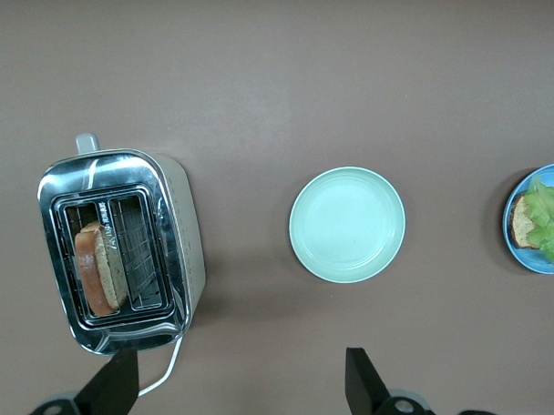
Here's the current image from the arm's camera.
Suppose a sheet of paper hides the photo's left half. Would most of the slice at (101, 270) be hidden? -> yes
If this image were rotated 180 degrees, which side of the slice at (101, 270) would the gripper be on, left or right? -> left
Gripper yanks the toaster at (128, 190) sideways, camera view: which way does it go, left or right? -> right
